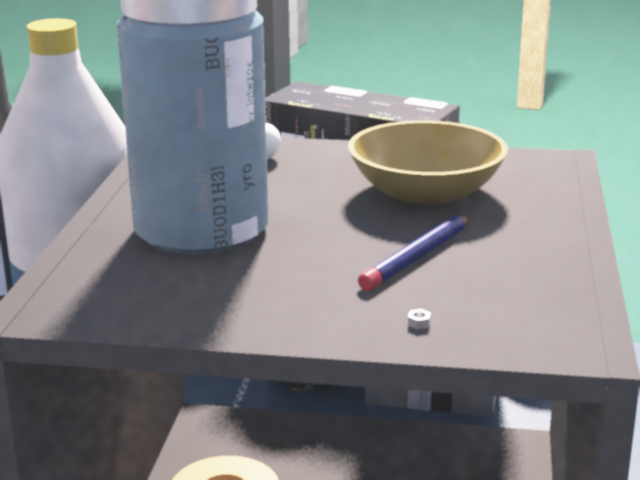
Input: For the bowl at [427, 156] and the spot at pixel [265, 440], whose distance to the camera is larger?
Output: spot at pixel [265, 440]
Input: Camera-to-pen at [411, 253] range, in inches? No need to be exact. Number only.
Output: 23
Input: What's the straight distance from the pen at [411, 253] over to the spot at pixel [353, 130], in inches? No need to be exact. Number only.
Output: 13
Input: So is the nut at [419, 319] further from the camera than 13 in, would you say?
Output: Yep
Input: Please tell me the depth of the spot at pixel [260, 477] as seen from the camera. Give it in inches. No need to be exact. Number only.
Output: 30
Input: What's the distance to the spot at pixel [353, 130] from the camera position, in inches? No need to be exact. Number only.
Output: 35
Input: Checking: how far is the spot at pixel [410, 420] from my camera right now, in inches? No need to be exact. Number only.
Output: 34
